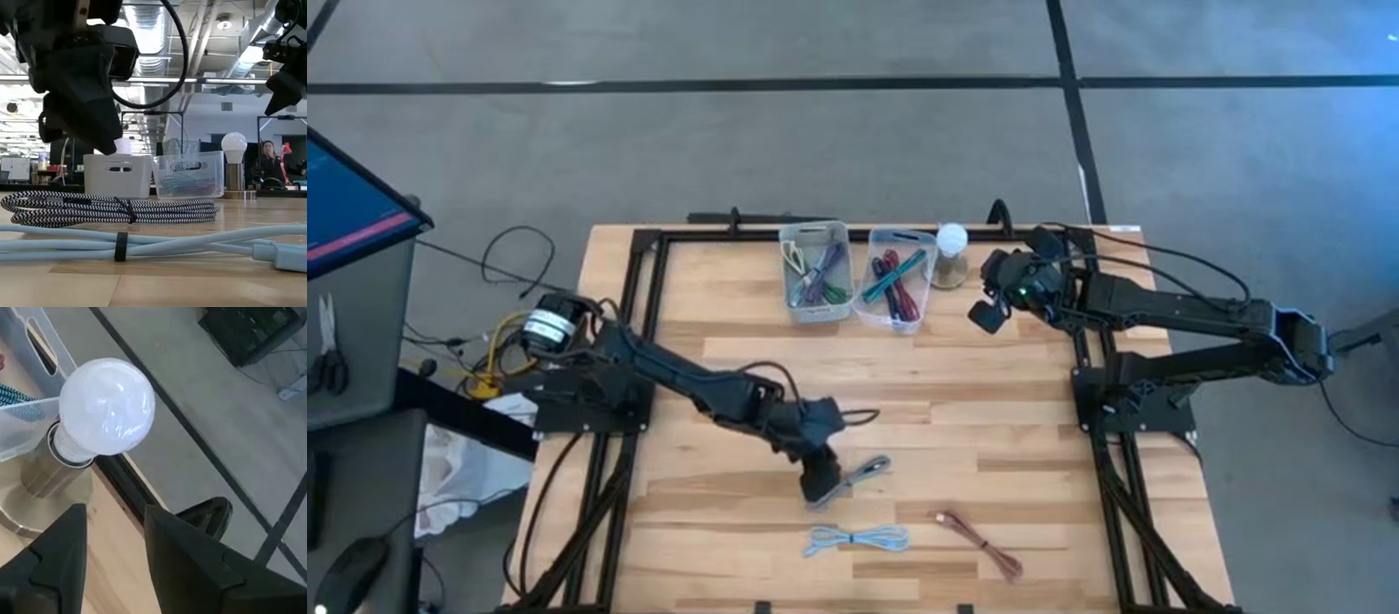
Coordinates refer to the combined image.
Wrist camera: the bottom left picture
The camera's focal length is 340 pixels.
Which object has the greater depth, the light bulb at x=104, y=405 or pixel x=305, y=470?
pixel x=305, y=470
For pixel x=172, y=559 and pixel x=304, y=343, which is farther from the camera?
Pixel x=304, y=343, by depth.
Depth reading at pixel x=181, y=335?
That's 8.0 feet.
Roughly how much farther back than pixel x=225, y=555 is pixel x=257, y=481?
6.8 feet farther.
Has pixel x=105, y=326 got more than 10 feet of space between it and the camera? True or false?
false
